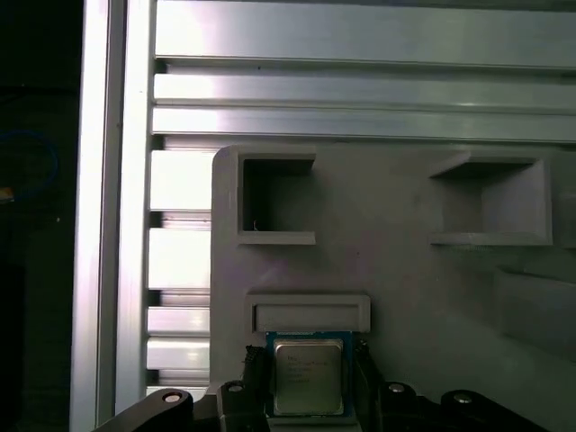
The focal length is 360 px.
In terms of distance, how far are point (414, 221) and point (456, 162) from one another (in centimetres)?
3.7

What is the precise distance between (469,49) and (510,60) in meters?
0.023

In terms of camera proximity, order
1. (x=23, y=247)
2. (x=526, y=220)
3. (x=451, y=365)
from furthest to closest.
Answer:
(x=23, y=247) > (x=451, y=365) > (x=526, y=220)

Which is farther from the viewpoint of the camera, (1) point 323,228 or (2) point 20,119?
(2) point 20,119

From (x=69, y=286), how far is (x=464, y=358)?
3.622 ft

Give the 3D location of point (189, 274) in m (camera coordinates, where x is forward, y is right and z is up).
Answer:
(0.181, -0.050, -0.028)

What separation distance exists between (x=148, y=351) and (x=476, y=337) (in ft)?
0.540

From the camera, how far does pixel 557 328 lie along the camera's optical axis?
0.140 m

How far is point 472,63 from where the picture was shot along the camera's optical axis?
0.187m

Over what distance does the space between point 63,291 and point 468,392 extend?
1149 millimetres

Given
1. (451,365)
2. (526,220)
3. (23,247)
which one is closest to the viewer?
(526,220)

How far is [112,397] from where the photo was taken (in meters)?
0.181

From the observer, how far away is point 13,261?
3.303ft

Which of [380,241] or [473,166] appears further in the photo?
[380,241]

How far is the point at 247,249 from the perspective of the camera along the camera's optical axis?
0.573 ft

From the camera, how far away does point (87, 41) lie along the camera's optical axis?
0.183 meters

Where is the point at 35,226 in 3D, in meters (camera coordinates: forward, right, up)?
(1.014, -0.728, -0.017)

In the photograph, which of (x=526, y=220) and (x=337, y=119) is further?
(x=337, y=119)

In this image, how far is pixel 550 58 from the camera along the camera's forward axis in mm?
188

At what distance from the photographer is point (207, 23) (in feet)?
0.608

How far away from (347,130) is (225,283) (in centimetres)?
10.0

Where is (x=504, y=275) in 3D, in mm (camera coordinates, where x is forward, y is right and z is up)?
(173, 106, -27)

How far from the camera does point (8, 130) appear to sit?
1.021 metres
